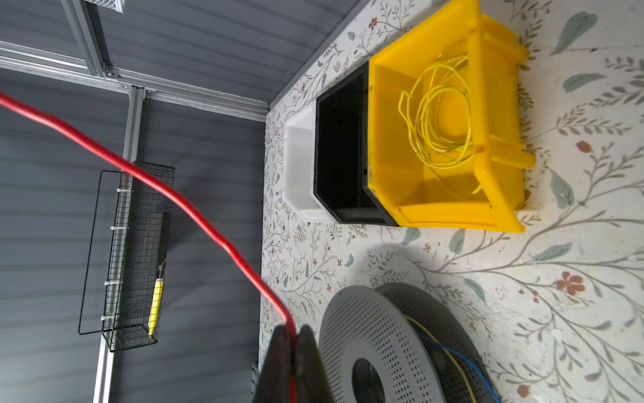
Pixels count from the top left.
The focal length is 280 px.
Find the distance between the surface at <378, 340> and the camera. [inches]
12.1
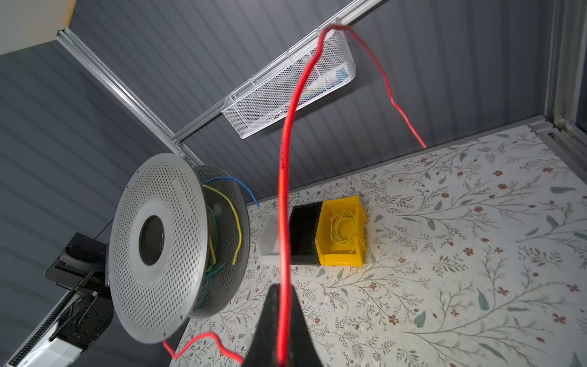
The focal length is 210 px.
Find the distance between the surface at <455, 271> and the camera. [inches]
16.8
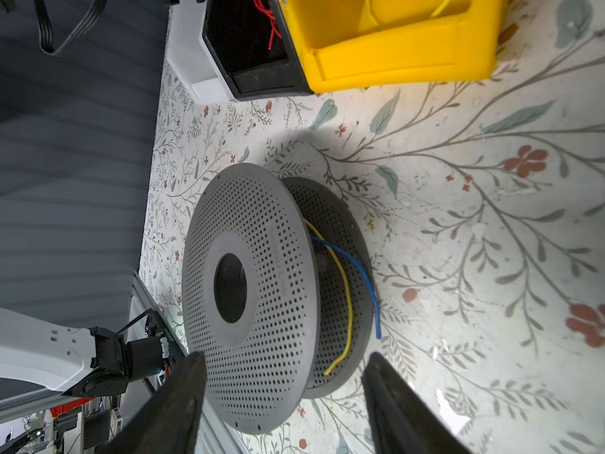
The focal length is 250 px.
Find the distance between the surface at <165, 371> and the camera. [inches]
17.5
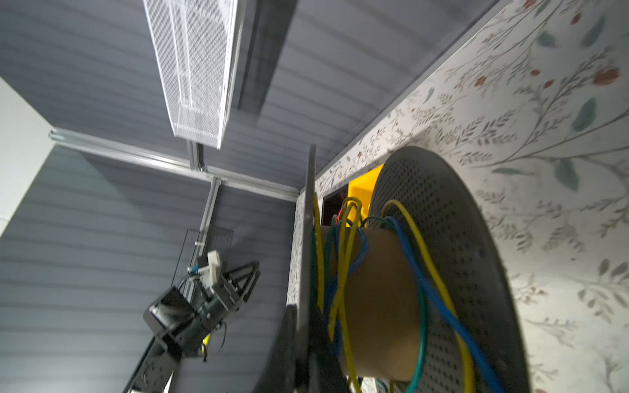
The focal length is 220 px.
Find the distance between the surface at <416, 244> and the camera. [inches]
5.1
